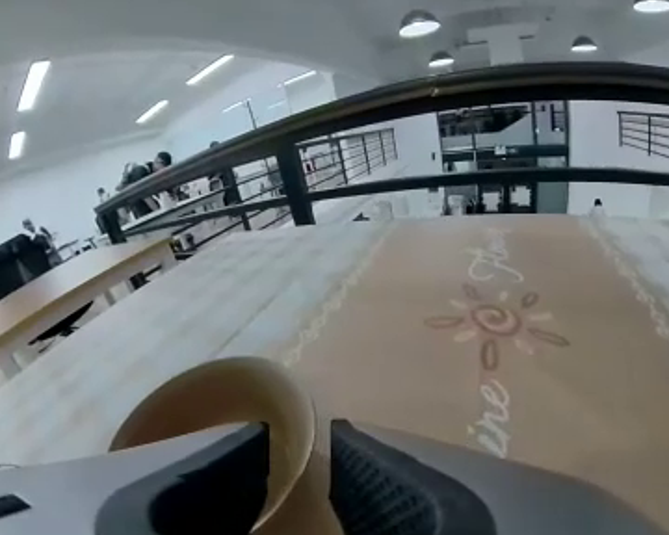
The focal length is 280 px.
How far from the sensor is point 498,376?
175 mm

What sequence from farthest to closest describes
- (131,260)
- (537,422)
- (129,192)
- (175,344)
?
(129,192) > (131,260) > (175,344) > (537,422)

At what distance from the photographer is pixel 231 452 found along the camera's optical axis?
0.239 ft

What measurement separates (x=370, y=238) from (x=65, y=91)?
498.1 cm

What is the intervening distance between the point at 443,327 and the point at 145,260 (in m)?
1.069

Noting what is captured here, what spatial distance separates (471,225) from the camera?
432 mm

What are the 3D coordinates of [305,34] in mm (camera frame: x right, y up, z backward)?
(-289, 3016, -3080)

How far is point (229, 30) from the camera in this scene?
2165 mm

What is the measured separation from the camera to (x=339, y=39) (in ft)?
11.990

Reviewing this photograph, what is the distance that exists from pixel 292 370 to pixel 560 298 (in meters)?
0.253

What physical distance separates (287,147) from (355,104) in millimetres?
239

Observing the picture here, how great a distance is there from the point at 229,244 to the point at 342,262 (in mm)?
341

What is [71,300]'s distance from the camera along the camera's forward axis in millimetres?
671

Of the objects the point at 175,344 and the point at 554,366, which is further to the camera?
the point at 175,344

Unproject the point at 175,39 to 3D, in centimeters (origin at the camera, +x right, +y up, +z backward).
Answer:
(-124.0, 191.7, -176.3)

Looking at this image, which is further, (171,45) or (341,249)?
(171,45)

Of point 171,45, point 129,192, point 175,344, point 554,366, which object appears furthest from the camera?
point 171,45

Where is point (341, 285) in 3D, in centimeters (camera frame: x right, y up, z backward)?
(0.8, -2.1, -33.6)

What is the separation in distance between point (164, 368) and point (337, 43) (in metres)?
4.908

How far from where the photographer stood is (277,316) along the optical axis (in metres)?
0.299

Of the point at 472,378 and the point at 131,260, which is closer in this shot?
the point at 472,378

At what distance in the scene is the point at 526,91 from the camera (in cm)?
48.5

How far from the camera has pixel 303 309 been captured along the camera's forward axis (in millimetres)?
303
